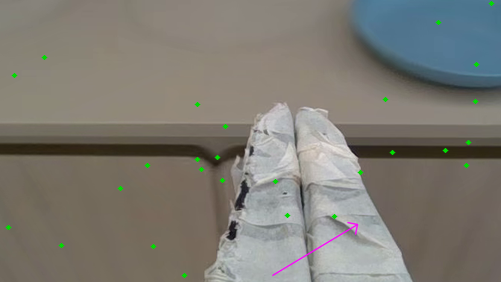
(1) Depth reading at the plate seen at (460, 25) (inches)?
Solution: 19.3 in
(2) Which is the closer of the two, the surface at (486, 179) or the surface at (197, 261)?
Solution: The surface at (486, 179)
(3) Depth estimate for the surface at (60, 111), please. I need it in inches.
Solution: 16.4 in
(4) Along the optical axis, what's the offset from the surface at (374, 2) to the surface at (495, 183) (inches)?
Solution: -2.8 in
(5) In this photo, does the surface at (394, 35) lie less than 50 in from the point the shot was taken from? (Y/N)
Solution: Y
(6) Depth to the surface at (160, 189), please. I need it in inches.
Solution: 17.7 in
